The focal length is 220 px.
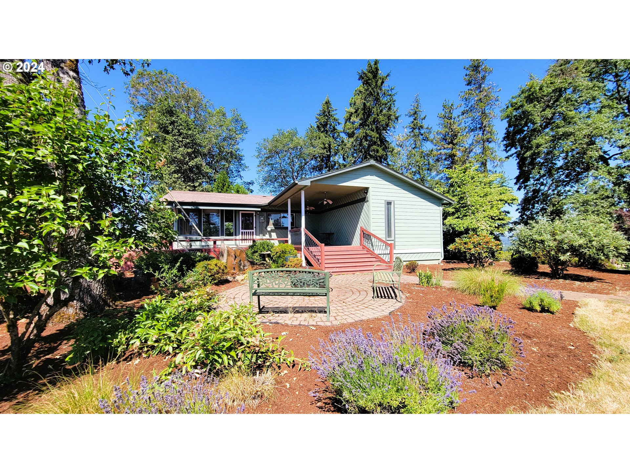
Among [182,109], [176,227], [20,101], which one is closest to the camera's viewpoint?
[20,101]

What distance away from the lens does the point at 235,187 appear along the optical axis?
1059 inches

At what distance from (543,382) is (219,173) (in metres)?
28.2

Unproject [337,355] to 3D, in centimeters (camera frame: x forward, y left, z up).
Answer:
(240, -25, -130)

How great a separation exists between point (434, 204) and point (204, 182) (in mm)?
24288

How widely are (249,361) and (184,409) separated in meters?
0.82

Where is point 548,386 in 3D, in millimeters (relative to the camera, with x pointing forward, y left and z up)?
(2541, -2704, -1733)

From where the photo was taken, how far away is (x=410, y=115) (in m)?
25.8

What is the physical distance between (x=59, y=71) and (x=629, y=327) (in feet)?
40.3

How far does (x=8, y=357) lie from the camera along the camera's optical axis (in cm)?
335

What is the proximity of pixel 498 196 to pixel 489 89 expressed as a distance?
41.7ft

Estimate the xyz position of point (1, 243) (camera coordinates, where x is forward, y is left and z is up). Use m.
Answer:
(2.16, 3.09, -0.07)

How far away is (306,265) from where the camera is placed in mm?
11078

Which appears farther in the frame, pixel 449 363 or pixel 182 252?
pixel 182 252

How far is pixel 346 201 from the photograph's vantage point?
45.7ft

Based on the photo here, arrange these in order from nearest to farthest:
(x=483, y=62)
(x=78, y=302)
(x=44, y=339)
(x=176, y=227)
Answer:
(x=44, y=339)
(x=78, y=302)
(x=176, y=227)
(x=483, y=62)

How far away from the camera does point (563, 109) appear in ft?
43.7

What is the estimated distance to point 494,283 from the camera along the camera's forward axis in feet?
17.0

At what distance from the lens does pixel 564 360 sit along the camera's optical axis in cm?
301

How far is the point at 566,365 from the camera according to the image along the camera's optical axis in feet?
9.49

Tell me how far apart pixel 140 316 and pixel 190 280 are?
8.89ft

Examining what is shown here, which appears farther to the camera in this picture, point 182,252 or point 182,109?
point 182,109

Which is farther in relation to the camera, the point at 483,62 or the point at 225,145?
the point at 225,145
